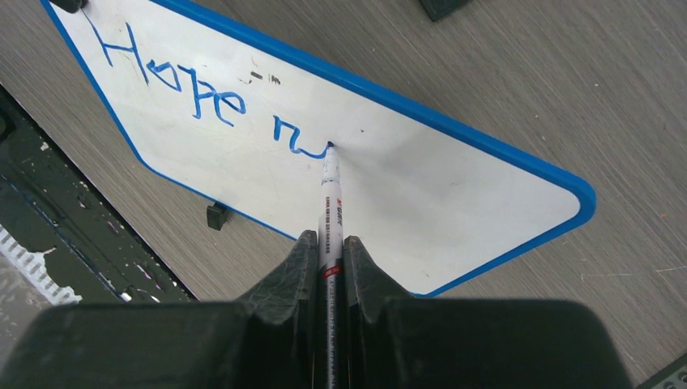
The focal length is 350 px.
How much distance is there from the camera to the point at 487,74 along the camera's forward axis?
0.322m

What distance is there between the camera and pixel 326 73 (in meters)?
0.150

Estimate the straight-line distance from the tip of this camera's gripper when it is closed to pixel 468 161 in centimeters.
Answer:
7.2

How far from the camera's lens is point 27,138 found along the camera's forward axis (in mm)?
362

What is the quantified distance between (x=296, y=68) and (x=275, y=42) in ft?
0.045

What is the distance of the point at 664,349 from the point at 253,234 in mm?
426

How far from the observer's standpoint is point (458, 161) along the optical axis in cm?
16.2

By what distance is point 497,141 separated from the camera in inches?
5.82

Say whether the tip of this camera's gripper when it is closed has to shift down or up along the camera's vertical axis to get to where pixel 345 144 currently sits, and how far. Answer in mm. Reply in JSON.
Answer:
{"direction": "up", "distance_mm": 47}

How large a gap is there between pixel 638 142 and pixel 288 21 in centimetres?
34.4

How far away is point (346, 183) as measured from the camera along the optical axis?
0.216m

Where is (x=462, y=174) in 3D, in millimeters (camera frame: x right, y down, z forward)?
(59, -12, 168)

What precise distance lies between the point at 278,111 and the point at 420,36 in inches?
7.99

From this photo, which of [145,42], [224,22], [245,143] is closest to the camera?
[224,22]

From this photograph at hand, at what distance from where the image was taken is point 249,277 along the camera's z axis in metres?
0.366

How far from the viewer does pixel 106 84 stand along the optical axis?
233 mm

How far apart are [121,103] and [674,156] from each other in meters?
0.471

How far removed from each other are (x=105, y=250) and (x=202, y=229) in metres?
0.111

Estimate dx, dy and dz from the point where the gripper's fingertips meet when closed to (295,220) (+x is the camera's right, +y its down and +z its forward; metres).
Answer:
(-0.034, 0.001, 0.150)

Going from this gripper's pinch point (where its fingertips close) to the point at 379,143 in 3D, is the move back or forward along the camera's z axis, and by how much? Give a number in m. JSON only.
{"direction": "forward", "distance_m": 0.024}

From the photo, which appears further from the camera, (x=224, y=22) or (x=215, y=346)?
(x=224, y=22)

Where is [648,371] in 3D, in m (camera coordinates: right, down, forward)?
(0.311, 0.174, 0.350)

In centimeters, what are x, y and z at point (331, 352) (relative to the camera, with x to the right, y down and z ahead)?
(-0.2, 4.5, 10.2)

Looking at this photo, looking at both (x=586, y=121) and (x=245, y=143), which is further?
(x=586, y=121)

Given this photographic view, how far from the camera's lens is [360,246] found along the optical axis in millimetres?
126

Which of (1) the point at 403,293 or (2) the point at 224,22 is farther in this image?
(2) the point at 224,22

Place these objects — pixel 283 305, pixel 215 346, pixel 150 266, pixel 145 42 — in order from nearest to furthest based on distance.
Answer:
pixel 215 346 → pixel 283 305 → pixel 145 42 → pixel 150 266
